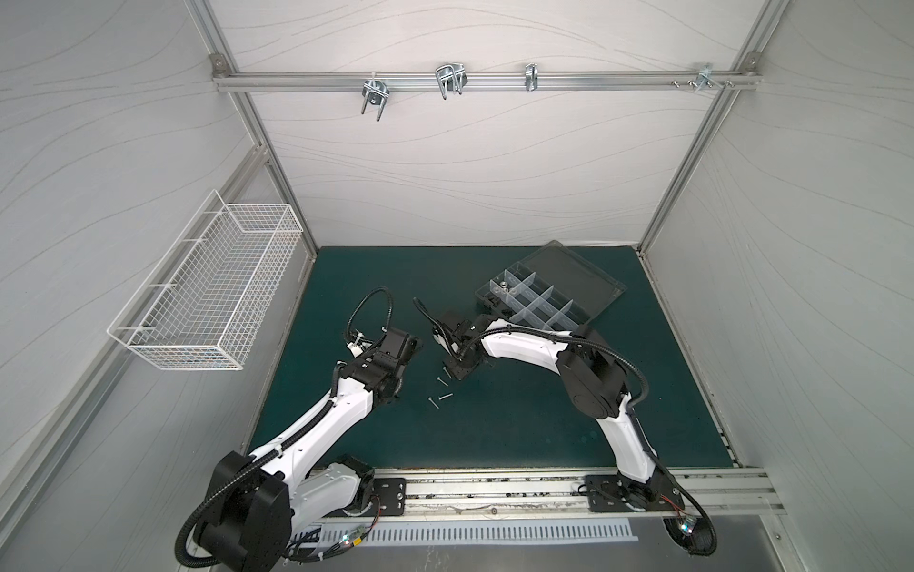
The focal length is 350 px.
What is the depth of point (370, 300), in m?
0.72
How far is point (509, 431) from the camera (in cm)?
84.8
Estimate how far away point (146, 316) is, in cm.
57.9
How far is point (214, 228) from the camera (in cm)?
74.4
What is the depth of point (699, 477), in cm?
79.3
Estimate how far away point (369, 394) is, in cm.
55.9
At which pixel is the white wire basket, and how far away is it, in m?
(207, 305), 0.697 m
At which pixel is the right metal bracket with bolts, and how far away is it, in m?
(705, 77), 0.786 m
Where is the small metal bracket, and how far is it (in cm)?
(532, 83), 80.3 cm
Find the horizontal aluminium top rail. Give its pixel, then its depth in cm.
(435, 80), 69.1 cm
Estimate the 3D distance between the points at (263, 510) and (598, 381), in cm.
47.0
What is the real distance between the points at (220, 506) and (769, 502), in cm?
101.8
